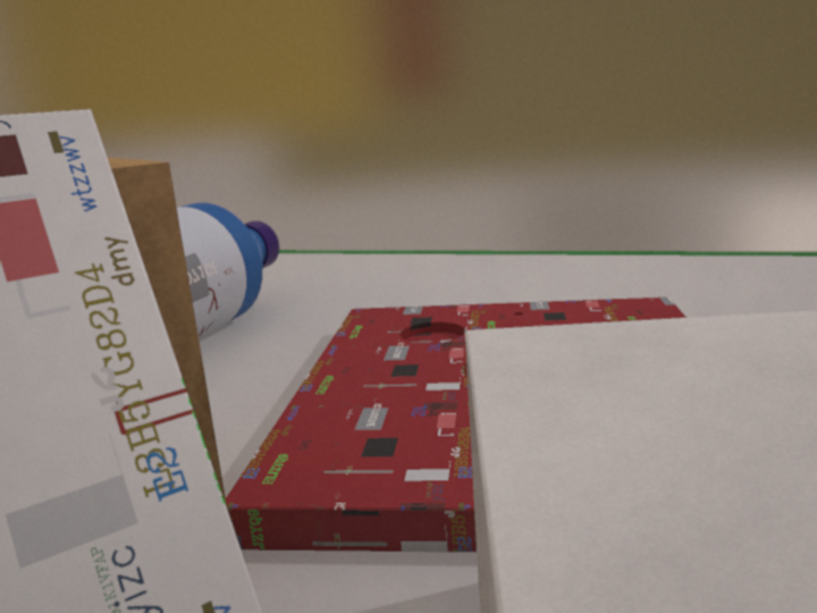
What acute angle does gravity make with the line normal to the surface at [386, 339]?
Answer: 0°
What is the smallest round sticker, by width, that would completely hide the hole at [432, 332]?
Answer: 3.0 centimeters
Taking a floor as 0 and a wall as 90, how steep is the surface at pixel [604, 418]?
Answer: 0°
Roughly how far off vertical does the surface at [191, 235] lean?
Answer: 45°
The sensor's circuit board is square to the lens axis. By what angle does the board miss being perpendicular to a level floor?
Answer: 16°
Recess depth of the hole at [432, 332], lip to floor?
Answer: 0.5 centimeters
